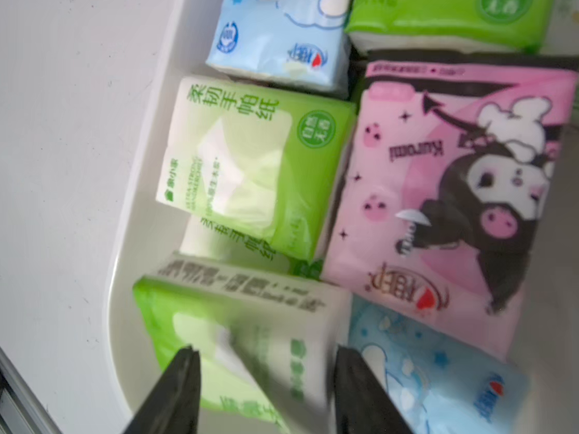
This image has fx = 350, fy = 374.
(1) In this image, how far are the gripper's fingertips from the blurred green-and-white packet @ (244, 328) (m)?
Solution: Roughly 0.012 m.
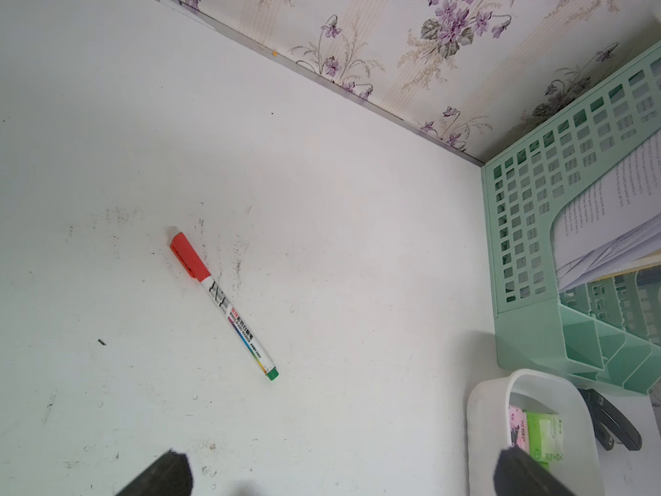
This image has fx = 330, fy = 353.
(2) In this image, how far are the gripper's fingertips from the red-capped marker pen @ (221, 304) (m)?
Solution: Roughly 0.216 m.
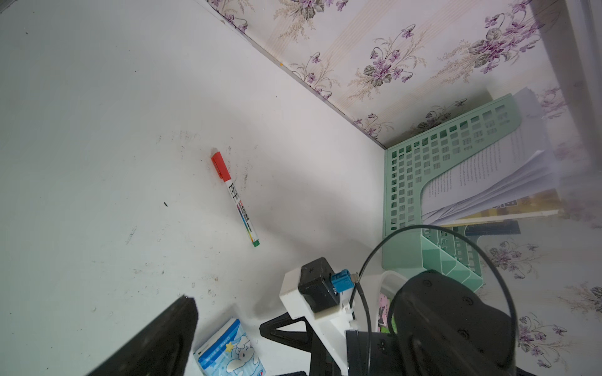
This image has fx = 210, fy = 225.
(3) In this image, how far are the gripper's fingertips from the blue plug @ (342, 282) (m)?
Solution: Roughly 0.114 m.
